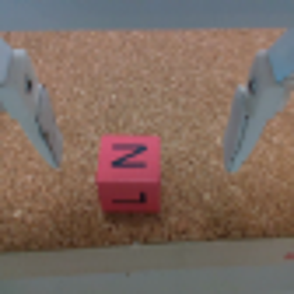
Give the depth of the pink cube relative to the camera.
19.5cm.
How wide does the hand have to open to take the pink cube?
3.2cm.
